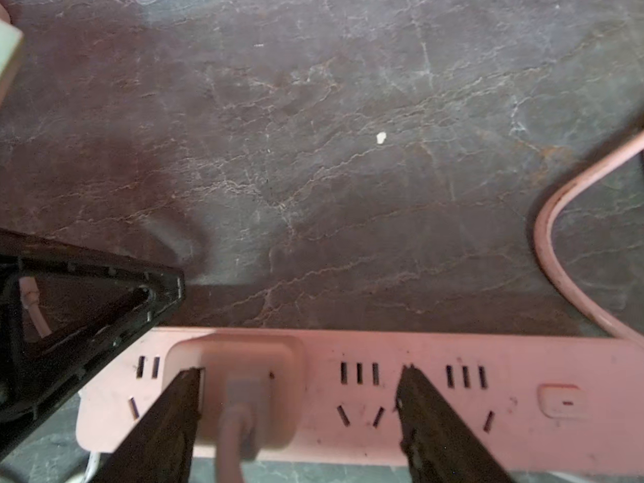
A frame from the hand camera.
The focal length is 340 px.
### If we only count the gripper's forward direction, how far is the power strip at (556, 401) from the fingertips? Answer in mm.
approx. 25 mm

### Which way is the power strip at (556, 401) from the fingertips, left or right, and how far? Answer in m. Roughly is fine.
0.10 m right

